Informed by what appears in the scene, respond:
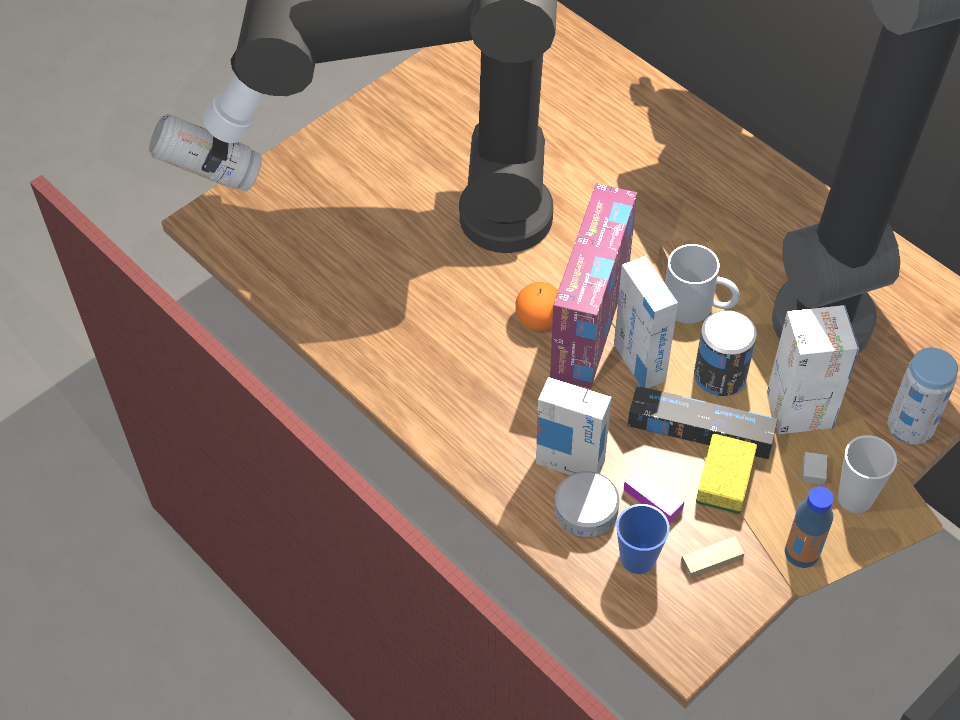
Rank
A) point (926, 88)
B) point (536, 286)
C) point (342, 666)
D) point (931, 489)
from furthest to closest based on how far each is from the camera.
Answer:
point (931, 489), point (342, 666), point (536, 286), point (926, 88)

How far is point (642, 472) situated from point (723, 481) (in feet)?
0.355

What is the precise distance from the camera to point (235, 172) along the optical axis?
2237 millimetres

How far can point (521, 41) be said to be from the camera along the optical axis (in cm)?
195.1

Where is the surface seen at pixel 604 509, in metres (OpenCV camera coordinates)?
(0.163, 0.196, 1.990)

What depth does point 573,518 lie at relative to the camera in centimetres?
198.3

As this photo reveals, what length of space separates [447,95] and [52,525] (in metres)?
1.094

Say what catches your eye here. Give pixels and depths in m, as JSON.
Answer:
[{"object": "box", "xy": [571, 428], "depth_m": 1.967}]

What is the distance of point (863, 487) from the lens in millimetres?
1952

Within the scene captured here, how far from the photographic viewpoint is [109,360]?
2379 millimetres

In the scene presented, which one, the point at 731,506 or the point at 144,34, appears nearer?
the point at 731,506

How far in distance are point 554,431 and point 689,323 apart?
0.332 metres

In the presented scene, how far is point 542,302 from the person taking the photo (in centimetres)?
215.3

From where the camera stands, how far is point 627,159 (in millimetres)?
2394

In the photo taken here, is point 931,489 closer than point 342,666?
No

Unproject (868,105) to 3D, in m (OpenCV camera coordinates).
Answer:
(0.458, -0.300, 1.791)

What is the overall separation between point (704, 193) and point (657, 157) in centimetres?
10.2

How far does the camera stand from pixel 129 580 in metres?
2.744
